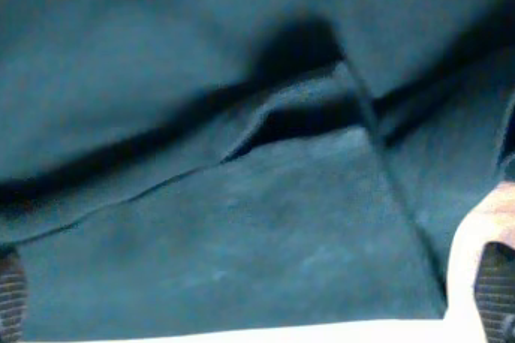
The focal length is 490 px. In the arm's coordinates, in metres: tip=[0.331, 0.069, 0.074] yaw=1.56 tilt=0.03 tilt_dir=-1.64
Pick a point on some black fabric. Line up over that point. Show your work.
Black fabric: pixel (183, 63)
Where the gripper would land: (255, 115)
Error right in the image ≈ -0.025 m
Error up in the image ≈ 0.015 m
Image right, in the arm's axes = (cos(yaw), sin(yaw)) = (cos(1.56), sin(1.56)) = (0.011, 1.000)
Image up, in the arm's axes = (-sin(yaw), cos(yaw)) = (-1.000, 0.011)
Move = error right * image right + error up * image up = -0.025 * (0.011, 1.000) + 0.015 * (-1.000, 0.011) = (-0.015, -0.025) m
New position = tip + move = (0.331, 0.069) + (-0.015, -0.025) = (0.316, 0.044) m
Distance to move = sqrt((-0.015)^2 + (-0.025)^2) = 0.029 m
Lined up before moving (within 0.02 m)? 0.029 >= 0.02, so no
